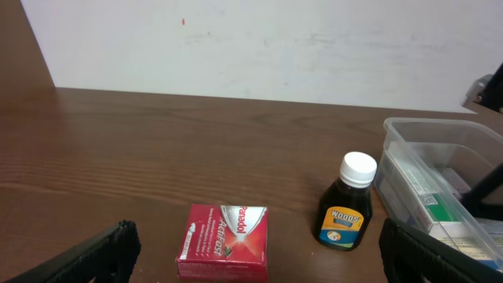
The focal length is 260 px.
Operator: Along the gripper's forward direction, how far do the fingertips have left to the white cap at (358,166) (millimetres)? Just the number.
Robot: 126
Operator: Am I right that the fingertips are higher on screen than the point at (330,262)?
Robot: yes
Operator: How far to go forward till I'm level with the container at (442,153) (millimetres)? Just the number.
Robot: 241
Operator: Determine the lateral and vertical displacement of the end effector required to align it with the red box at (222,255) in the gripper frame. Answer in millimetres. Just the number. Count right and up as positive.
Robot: -28, -127
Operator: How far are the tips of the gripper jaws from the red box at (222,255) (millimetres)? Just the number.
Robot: 162
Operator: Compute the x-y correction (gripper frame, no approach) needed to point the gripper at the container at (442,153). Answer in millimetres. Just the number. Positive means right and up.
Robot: 265, -98
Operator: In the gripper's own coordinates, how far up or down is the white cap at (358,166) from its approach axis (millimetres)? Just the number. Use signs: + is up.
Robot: -48
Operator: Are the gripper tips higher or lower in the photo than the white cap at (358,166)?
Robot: lower
